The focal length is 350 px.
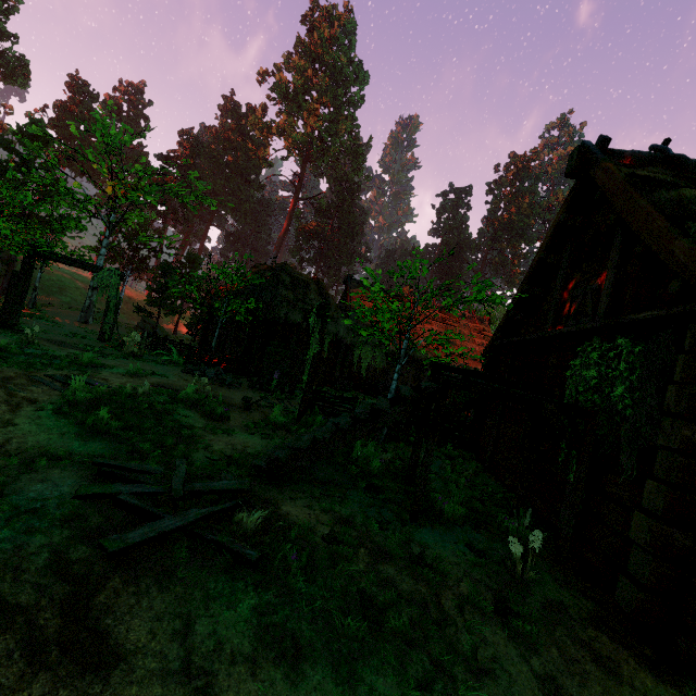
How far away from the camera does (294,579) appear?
3.34 metres

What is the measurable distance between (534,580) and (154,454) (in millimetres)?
5466

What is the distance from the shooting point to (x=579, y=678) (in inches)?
128

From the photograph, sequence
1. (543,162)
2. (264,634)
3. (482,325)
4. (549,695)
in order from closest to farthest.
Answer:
(264,634)
(549,695)
(482,325)
(543,162)

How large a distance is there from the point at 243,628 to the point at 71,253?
2981 centimetres

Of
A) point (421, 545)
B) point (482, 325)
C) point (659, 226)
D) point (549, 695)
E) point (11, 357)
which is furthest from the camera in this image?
point (482, 325)

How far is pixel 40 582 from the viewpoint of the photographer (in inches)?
108

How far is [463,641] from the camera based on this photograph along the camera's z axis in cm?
327

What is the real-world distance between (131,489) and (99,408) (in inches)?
125

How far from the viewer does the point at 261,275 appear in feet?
65.2

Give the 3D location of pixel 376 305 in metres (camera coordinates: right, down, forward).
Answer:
(0.65, -0.96, 7.80)

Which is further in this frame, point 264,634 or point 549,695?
point 549,695

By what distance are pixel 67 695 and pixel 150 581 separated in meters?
0.92

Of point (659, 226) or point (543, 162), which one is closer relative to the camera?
point (659, 226)

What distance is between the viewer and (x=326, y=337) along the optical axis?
20.5m

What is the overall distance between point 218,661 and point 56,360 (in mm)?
10807

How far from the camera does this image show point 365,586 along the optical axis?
355 cm

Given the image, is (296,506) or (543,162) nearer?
(296,506)

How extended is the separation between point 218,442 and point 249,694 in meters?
4.46

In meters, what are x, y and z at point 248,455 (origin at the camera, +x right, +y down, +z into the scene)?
(-1.71, 1.84, 5.98)

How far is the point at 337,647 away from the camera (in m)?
2.92

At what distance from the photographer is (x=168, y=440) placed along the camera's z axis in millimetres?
5965

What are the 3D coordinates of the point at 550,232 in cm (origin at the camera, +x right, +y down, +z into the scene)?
(511, -292, 877)
